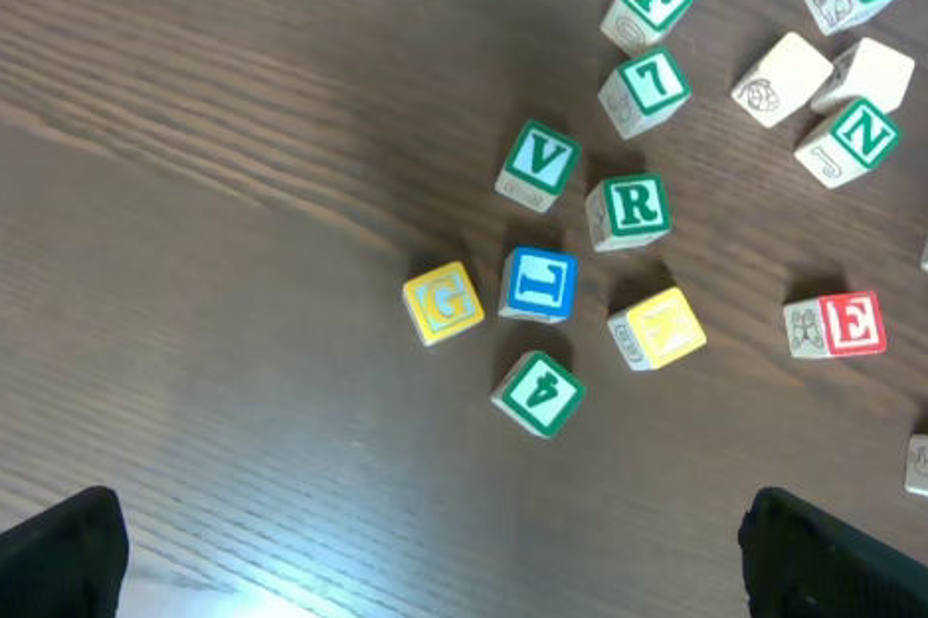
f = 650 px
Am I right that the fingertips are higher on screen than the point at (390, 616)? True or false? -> True.
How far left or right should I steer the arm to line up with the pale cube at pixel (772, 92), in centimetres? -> It comes to 18cm right.
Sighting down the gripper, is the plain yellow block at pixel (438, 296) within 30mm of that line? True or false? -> false
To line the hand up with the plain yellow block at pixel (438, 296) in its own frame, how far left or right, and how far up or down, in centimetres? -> Move the gripper 1cm right and 6cm down.
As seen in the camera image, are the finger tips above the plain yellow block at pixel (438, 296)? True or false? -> False.
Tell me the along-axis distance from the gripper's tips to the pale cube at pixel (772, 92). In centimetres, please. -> Approximately 28cm.
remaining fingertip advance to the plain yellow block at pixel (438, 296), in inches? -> 8in in the pointing direction.
